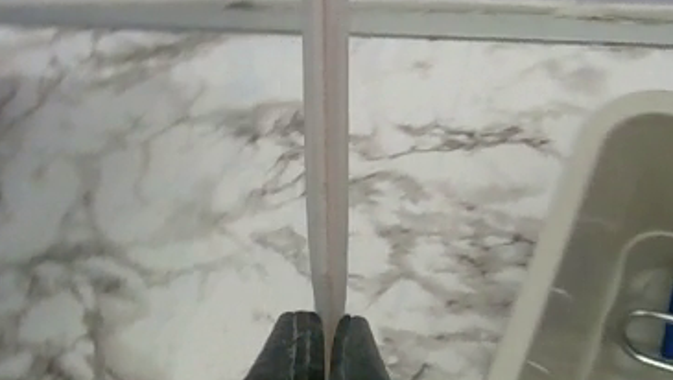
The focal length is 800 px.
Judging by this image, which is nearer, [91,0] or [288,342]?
[288,342]

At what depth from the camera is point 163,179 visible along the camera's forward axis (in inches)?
23.26

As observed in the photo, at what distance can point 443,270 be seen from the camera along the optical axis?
48.1 centimetres

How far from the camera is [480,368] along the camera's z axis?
1.462ft

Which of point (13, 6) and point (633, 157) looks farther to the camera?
point (13, 6)

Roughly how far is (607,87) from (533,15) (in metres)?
0.080

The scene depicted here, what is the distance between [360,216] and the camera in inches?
20.45

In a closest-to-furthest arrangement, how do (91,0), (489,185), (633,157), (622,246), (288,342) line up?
(288,342)
(633,157)
(622,246)
(489,185)
(91,0)

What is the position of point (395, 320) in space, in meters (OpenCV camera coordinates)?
(0.036, 0.078, 0.477)

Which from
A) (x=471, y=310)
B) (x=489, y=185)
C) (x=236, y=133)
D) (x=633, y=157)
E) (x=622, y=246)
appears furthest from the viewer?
(x=236, y=133)

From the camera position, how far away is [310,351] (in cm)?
12.0

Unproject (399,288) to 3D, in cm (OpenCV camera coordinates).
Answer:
(3.9, 6.0, 48.6)

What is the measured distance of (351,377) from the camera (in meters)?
0.107

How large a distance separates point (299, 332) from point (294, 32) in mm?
507

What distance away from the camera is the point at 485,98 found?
0.528m

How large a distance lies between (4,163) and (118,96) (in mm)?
109

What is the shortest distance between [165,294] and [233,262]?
0.053 metres

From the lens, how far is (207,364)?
1.661 ft

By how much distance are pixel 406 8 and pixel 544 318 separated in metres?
0.338

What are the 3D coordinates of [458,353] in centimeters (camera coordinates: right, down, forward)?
(7.0, 9.4, 45.4)

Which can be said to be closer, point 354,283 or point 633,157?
point 633,157

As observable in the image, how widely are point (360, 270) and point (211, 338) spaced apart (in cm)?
10.7

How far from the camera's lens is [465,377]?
1.463 feet
